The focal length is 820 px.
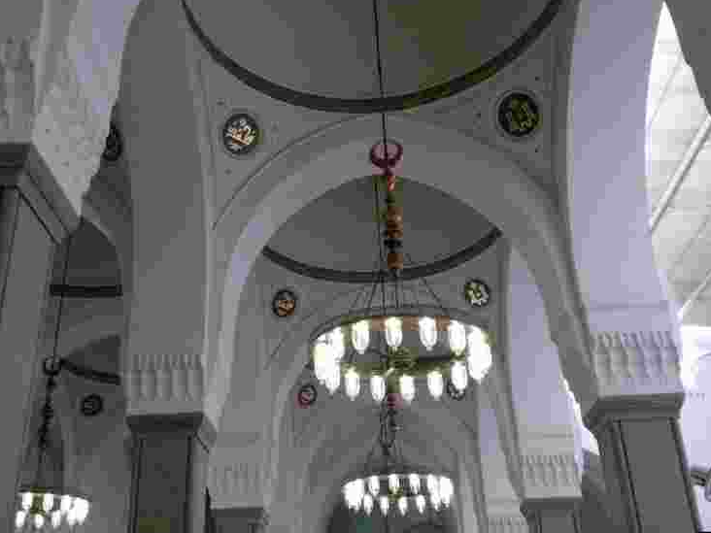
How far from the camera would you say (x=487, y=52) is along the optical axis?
24.5 ft

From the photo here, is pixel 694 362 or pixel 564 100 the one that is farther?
pixel 694 362

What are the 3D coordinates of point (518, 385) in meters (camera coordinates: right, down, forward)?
(1.97, 1.45, 10.07)

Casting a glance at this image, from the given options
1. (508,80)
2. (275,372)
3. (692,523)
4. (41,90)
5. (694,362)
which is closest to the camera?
(41,90)

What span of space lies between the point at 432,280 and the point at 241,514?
377 centimetres

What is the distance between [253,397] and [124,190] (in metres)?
3.44

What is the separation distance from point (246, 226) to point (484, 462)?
7.39 meters

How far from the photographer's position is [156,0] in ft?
20.3

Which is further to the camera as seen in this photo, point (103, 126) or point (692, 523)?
point (692, 523)

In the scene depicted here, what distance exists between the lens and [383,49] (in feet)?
25.0

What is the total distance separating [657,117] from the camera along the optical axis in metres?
10.2

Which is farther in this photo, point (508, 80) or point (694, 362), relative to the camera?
point (694, 362)

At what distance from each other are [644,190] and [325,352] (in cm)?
293

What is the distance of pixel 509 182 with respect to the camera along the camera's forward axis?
24.9 feet

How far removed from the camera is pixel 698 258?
1304 centimetres

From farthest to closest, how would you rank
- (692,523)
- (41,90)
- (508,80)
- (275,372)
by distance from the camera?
(275,372)
(508,80)
(692,523)
(41,90)

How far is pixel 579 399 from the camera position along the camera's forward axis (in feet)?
22.8

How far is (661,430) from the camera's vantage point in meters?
6.37

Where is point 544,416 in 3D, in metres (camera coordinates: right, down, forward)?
(2.28, 1.81, 10.06)

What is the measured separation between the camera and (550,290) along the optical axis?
7.35m

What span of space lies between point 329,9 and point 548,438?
566 centimetres

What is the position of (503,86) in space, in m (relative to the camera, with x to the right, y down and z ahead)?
(1.33, -1.62, 7.48)

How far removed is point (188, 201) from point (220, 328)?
113cm
